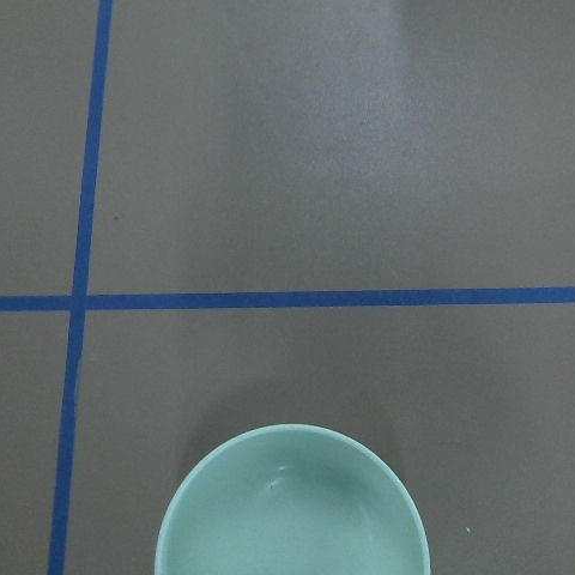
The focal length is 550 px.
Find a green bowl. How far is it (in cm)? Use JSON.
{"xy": [288, 500], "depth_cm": 32.3}
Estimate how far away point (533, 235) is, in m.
0.352
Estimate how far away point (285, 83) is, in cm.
37.9
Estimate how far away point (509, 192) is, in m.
0.358
